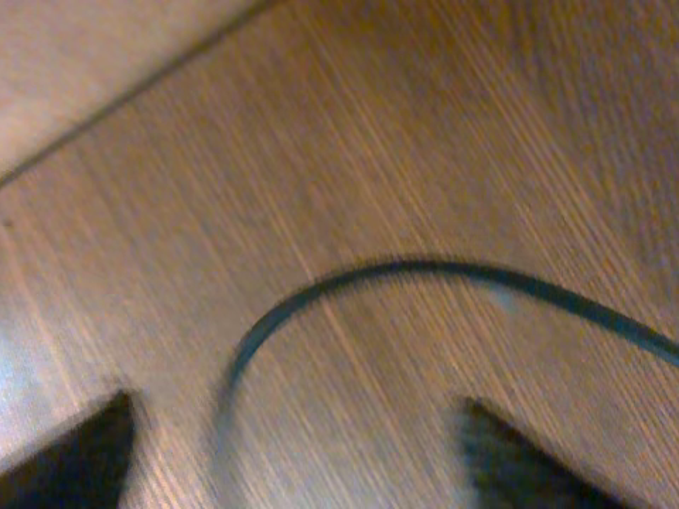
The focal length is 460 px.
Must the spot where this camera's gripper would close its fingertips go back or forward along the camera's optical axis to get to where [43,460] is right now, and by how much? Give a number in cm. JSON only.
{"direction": "back", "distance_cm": 3.3}

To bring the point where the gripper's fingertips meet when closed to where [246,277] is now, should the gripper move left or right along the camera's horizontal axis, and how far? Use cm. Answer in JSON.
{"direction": "left", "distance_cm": 2.8}

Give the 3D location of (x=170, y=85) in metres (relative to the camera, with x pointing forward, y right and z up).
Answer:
(0.174, -0.066, 0.066)

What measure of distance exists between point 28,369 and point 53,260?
4.7 centimetres

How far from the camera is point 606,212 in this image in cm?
15.9

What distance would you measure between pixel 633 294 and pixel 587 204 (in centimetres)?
3.3

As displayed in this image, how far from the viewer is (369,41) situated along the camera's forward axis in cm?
16.6

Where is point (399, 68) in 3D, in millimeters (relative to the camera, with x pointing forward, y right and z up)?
(165, 21, 66)

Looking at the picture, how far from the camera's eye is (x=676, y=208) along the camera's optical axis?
15.7cm

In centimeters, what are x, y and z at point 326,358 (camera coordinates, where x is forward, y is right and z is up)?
(16.8, -0.5, -3.8)

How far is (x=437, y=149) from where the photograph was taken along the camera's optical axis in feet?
0.540

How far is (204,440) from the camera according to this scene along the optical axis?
0.173 m

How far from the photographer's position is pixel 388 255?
0.544 feet

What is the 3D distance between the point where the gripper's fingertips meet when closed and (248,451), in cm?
9.1

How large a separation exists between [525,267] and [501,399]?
0.151ft

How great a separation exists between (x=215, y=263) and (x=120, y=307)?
0.044 m

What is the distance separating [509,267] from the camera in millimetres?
162

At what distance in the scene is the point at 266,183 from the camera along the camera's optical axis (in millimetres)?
171

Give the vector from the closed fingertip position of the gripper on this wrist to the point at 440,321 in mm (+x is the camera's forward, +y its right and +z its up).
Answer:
(69, 43, 10)

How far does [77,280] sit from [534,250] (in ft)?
0.571

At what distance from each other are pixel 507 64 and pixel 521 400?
0.116m

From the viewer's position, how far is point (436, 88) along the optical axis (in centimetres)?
16.4
